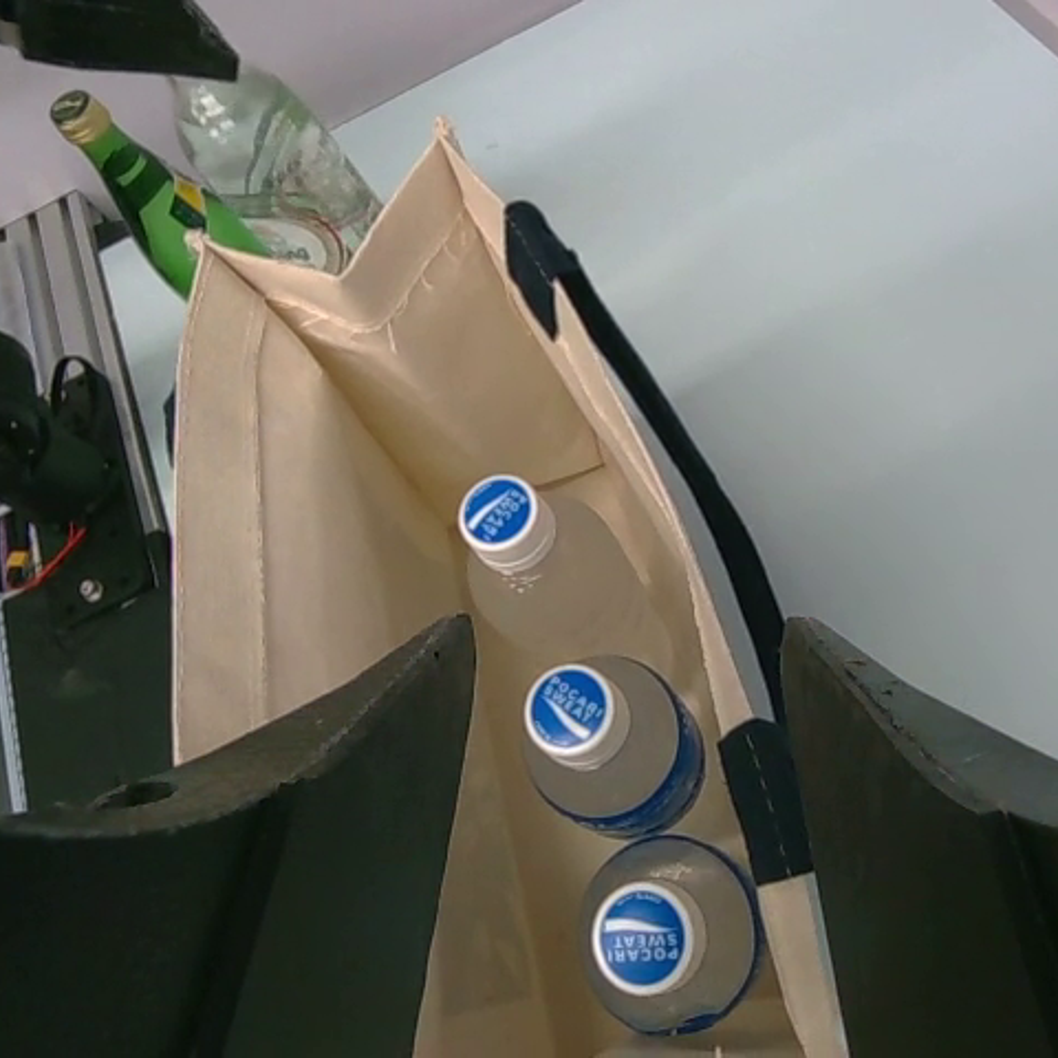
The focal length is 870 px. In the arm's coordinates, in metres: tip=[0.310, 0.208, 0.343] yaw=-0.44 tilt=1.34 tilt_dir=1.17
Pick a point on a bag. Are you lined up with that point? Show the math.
Bag: at (347, 402)
Spot straight below the gripper: (711, 804)
Gap right in the image ≈ -0.149 m
Gap up in the image ≈ 0.167 m
Image right, in the arm's axes = (cos(yaw), sin(yaw)) = (cos(-0.44), sin(-0.44)) = (0.905, -0.426)
Image up, in the arm's axes = (-sin(yaw), cos(yaw)) = (0.426, 0.905)
Move = gap right · image right + gap up · image up = -0.149 · (0.905, -0.426) + 0.167 · (0.426, 0.905) = (-0.064, 0.215) m
Target = tip + move = (0.310, 0.208) + (-0.064, 0.215) = (0.246, 0.423) m
Distance to move = √((-0.064)² + 0.215²) = 0.224 m
Lined up (within 0.02 m)? 0.224 ≥ 0.02, so no
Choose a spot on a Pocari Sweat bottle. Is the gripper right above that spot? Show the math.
Pocari Sweat bottle: at (616, 759)
Spot straight below the gripper: (711, 804)
Gap right in the image ≈ -0.028 m
Gap up in the image ≈ 0.007 m
Image right, in the arm's axes = (cos(yaw), sin(yaw)) = (cos(-0.44), sin(-0.44)) = (0.905, -0.426)
Image up, in the arm's axes = (-sin(yaw), cos(yaw)) = (0.426, 0.905)
Move = gap right · image right + gap up · image up = -0.028 · (0.905, -0.426) + 0.007 · (0.426, 0.905) = (-0.022, 0.018) m
Target = tip + move = (0.310, 0.208) + (-0.022, 0.018) = (0.288, 0.226) m
Distance to move = √((-0.022)² + 0.018²) = 0.028 m
Lined up (within 0.02 m)? 0.028 ≥ 0.02, so no
